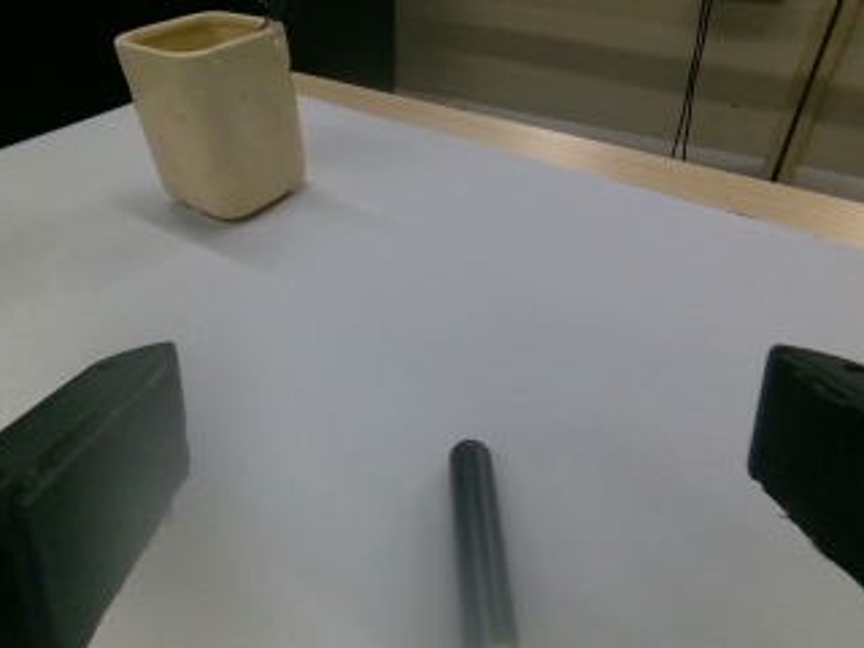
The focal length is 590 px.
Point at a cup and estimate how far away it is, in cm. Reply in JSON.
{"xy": [203, 60], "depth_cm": 31.9}
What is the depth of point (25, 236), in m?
0.388
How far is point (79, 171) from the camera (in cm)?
46.2
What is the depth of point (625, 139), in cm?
147.0
